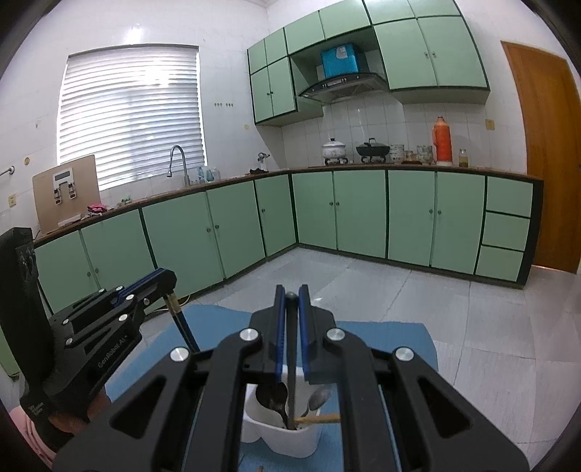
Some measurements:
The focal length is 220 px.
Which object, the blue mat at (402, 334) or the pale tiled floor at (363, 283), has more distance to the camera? the pale tiled floor
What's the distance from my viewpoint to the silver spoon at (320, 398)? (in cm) 16.1 cm
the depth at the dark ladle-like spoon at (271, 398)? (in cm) 19.2 cm
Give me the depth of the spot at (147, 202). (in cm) 116.5 cm
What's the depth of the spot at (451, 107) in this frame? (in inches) 50.3 in
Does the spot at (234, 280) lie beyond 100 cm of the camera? yes
